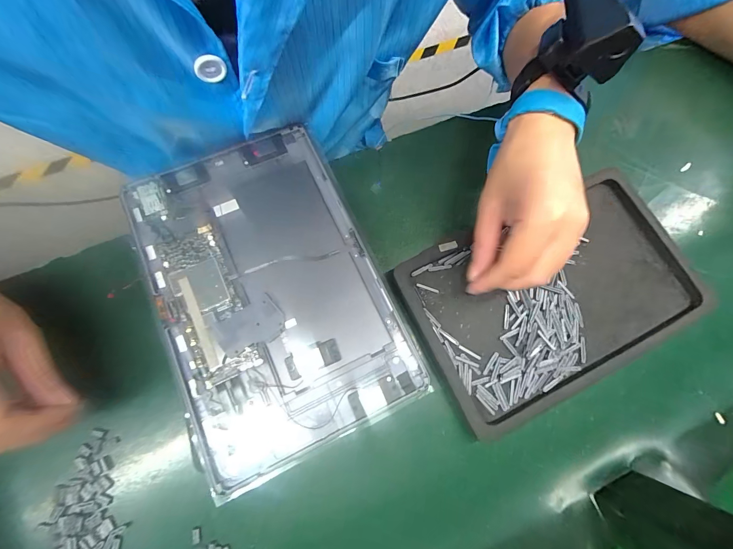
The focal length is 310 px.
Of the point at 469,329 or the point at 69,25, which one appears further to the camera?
the point at 469,329

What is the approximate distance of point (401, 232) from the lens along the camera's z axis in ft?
0.976

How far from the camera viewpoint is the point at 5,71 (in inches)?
7.02

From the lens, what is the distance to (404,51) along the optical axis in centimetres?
25.0

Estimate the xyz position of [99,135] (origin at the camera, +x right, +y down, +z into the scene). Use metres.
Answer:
(-0.199, -0.103, 0.233)

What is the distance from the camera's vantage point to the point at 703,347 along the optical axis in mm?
299

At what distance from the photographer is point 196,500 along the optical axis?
0.779 ft

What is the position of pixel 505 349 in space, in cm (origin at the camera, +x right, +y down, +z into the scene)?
(11.6, 6.3, 26.1)

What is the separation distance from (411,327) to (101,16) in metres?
0.266

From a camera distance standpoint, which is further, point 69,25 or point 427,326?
point 427,326

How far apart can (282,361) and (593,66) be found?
0.291m

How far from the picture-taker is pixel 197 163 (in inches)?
10.91

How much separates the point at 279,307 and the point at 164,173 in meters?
0.156

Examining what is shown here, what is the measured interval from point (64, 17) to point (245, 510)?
32.6 centimetres

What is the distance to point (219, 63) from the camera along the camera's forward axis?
206 millimetres

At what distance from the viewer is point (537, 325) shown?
0.867 feet

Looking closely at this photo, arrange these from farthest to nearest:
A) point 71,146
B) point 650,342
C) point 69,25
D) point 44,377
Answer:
point 650,342 > point 71,146 > point 44,377 > point 69,25

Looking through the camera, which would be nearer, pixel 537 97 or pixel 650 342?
pixel 537 97

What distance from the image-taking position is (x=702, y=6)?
33.7cm

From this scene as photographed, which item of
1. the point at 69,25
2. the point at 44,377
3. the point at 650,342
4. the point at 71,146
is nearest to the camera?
the point at 69,25

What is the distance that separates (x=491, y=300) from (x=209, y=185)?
10.54 inches

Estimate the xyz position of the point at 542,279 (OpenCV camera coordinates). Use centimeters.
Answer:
(12.2, 0.3, 21.7)

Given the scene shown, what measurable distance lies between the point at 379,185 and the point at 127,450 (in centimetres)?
30.6
